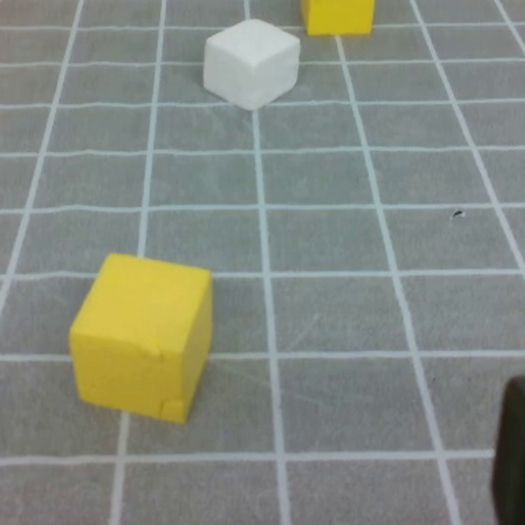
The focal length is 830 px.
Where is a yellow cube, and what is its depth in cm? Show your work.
Pixel: (143, 335)
Opposite edges: (125, 410), (157, 260)
Size in the image = sqrt((157 - 125)^2 + (410 - 260)^2) = 153 px
Actual size ≈ 4.8 cm
Distance from the camera = focal length * actual size / size in the image = 830 * 4.8 / 153 = 26.0 cm
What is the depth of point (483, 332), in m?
0.287
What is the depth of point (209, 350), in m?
0.280
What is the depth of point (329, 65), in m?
0.423
